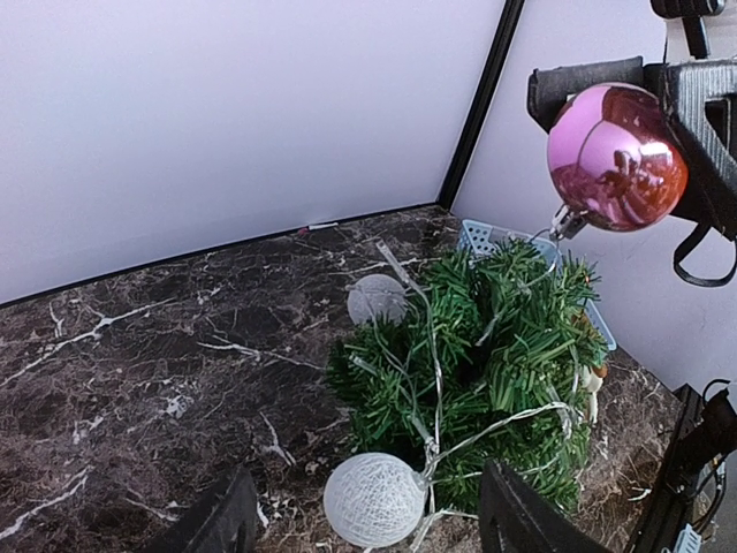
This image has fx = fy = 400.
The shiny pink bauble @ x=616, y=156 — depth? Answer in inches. about 3.5 inches
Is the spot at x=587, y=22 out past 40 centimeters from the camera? yes
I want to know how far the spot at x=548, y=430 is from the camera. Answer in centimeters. about 17.7 centimeters
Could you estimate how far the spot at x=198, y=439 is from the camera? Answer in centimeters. about 35.8 centimeters
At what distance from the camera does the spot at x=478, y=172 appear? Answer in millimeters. about 907 millimeters
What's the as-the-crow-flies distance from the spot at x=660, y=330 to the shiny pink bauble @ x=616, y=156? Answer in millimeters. about 777 millimeters
